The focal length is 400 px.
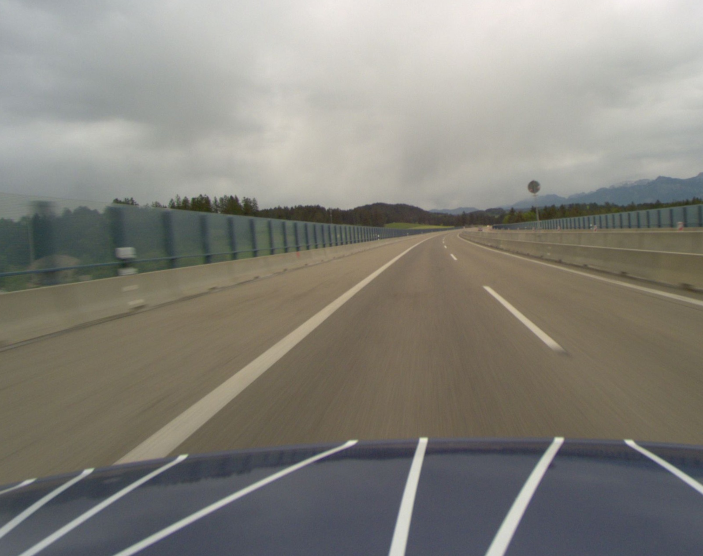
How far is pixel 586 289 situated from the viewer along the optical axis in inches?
388

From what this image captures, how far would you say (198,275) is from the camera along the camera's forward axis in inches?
488

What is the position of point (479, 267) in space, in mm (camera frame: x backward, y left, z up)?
(-17715, -5940, 462)

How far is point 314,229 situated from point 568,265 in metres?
17.6

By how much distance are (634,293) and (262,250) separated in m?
15.5

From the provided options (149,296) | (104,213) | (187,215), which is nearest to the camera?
(149,296)

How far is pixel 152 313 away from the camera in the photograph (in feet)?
33.4

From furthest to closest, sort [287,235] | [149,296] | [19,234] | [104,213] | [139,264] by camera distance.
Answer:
[287,235]
[139,264]
[104,213]
[149,296]
[19,234]

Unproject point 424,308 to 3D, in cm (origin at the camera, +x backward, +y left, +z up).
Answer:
(-875, -164, -66)

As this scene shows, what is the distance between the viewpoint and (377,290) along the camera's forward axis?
12.0 m

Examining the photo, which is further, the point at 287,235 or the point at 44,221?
the point at 287,235

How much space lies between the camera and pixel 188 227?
48.1 feet

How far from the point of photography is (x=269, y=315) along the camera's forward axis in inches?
360

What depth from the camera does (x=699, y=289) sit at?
301 inches

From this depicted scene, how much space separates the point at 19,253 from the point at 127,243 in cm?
293

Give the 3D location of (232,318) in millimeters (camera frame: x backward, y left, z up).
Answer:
(-9017, 2340, -796)

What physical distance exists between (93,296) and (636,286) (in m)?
12.6

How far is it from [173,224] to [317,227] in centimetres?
1555

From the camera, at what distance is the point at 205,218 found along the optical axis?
15303mm

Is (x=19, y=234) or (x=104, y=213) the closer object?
(x=19, y=234)

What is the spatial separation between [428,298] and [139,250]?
8.22 meters

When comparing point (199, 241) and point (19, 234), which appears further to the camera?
point (199, 241)

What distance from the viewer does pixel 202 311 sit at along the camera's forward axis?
10288 millimetres
